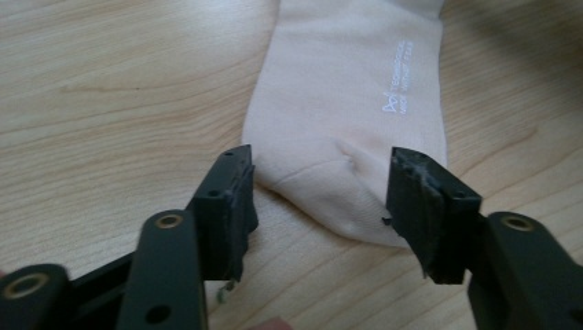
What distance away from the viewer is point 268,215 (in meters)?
0.113

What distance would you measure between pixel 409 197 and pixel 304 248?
4.5cm

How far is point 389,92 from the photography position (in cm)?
13.9

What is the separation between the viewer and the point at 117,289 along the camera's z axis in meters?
0.064

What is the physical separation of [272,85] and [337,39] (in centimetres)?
4.4

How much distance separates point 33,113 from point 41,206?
42 millimetres

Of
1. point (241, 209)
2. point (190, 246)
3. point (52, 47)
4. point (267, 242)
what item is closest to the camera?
point (190, 246)

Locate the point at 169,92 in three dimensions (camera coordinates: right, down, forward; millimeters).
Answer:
(-53, -32, 130)

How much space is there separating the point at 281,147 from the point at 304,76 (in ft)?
0.161

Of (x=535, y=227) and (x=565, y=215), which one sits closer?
(x=535, y=227)

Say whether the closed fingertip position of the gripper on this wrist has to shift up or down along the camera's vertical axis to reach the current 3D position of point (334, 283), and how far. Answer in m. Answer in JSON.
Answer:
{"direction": "down", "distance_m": 0.034}

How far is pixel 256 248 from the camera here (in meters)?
0.108

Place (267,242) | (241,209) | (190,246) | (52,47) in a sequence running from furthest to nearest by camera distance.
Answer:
(52,47) > (267,242) > (241,209) > (190,246)

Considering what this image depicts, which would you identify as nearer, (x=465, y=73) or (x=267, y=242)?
(x=267, y=242)

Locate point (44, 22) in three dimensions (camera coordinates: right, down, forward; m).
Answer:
(-0.117, -0.067, 0.140)

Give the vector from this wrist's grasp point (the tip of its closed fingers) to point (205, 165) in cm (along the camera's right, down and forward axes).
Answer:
(-4.4, -0.7, 0.5)

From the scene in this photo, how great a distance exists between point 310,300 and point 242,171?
53 mm

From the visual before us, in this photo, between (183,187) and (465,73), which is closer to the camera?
(183,187)

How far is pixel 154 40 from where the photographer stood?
141 millimetres

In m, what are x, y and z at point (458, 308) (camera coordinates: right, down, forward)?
(0.059, 0.051, 0.105)

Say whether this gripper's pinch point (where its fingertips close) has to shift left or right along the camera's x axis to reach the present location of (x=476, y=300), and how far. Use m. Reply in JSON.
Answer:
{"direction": "right", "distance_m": 0.032}

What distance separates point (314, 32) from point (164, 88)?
0.254 ft

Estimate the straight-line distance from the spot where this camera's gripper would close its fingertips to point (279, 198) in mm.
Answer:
15

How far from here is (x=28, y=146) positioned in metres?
0.116

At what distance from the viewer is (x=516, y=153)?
132 millimetres

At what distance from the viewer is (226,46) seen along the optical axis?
143 millimetres

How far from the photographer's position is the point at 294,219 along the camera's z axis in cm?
11.3
